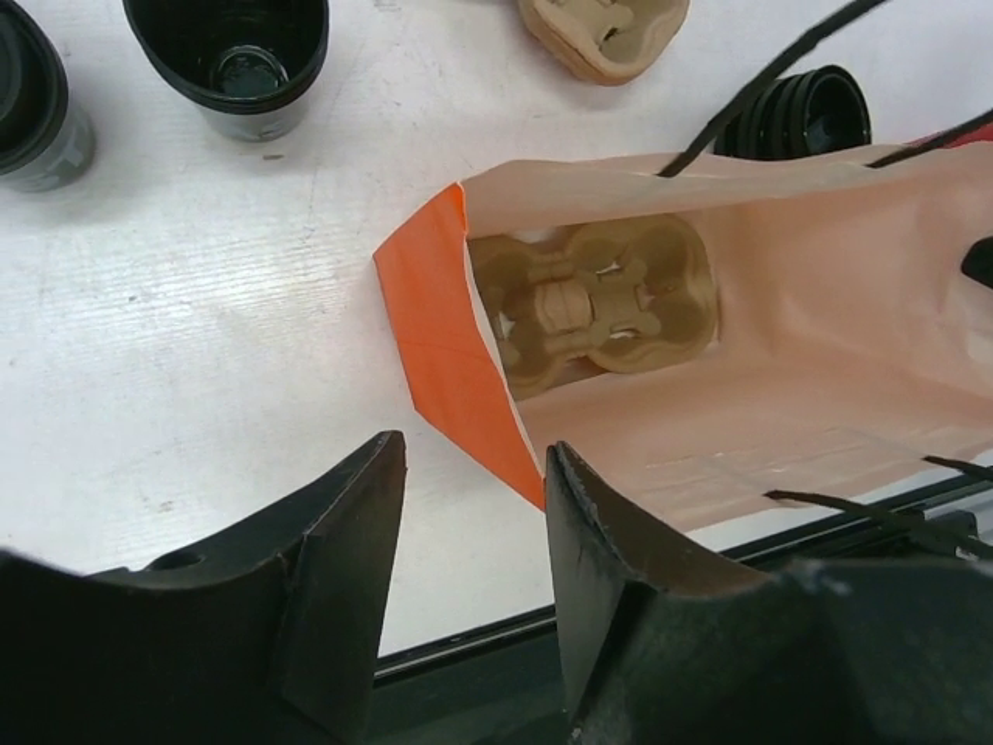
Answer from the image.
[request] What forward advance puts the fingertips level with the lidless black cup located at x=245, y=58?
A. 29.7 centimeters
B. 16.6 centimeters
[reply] A
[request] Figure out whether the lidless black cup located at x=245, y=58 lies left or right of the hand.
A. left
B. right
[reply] A
